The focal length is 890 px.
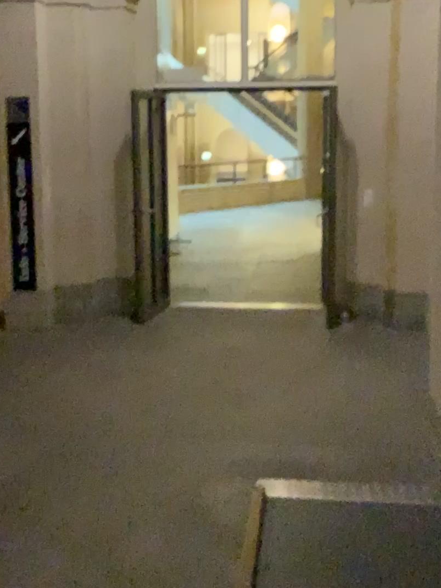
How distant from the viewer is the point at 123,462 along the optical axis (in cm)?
499

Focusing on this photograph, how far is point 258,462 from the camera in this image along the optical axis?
5022 mm

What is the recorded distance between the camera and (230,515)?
4362mm

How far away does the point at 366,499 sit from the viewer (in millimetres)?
4500

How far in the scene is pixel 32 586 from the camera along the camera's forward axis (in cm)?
372

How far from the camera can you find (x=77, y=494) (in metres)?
4.57
